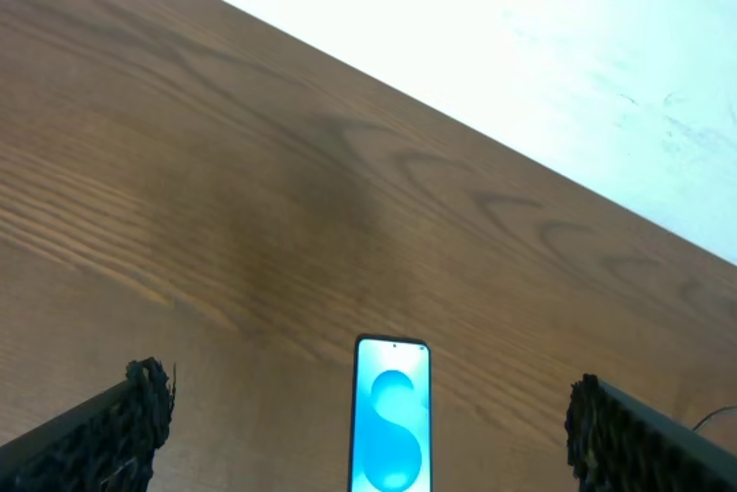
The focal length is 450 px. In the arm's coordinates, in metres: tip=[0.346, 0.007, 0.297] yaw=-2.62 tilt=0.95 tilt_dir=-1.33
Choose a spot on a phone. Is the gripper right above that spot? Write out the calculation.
Phone: at (391, 412)
Where the gripper would land: (229, 438)
Error right in the picture ≈ 0.136 m
Error up in the picture ≈ 0.024 m
Picture right, in the arm's axes = (cos(yaw), sin(yaw)) = (cos(-2.62), sin(-2.62)) = (-0.867, -0.498)
Picture up, in the arm's axes = (-sin(yaw), cos(yaw)) = (0.498, -0.867)
Move = error right × picture right + error up × picture up = 0.136 × (-0.867, -0.498) + 0.024 × (0.498, -0.867) = (-0.106, -0.089) m
New position = tip + move = (0.346, 0.007) + (-0.106, -0.089) = (0.240, -0.082) m
Length of the move = √((-0.106)² + (-0.089)²) = 0.138 m
Lined up (within 0.02 m)? 0.138 ≥ 0.02, so no
